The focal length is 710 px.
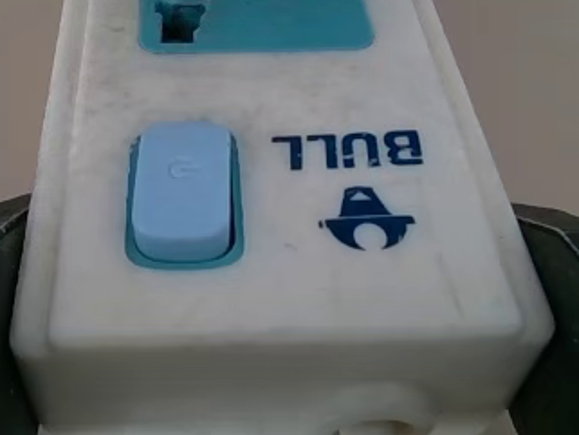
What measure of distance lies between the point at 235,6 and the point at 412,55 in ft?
0.083

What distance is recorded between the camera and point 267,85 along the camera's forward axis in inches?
3.55

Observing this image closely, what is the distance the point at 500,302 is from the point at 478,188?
0.56 inches

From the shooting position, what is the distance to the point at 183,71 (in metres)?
0.090

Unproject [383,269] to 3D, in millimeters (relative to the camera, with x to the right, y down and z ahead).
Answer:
(10, 5, 76)

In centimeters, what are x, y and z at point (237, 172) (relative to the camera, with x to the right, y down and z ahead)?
(-0.6, -0.5, 8.1)

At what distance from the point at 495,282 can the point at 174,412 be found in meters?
0.036

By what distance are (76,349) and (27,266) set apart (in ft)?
0.037

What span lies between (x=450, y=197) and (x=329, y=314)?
21mm

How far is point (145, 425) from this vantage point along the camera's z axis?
0.078 meters

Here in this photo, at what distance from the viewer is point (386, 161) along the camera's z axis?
0.085 meters

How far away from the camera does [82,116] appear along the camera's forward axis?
85mm

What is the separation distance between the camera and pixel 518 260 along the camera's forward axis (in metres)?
0.079

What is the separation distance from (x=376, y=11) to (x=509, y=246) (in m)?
0.041

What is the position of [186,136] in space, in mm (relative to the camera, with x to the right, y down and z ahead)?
(-12, -9, 80)

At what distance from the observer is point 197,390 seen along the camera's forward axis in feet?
0.244

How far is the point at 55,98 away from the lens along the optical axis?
0.086 metres

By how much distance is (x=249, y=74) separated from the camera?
9.1 cm
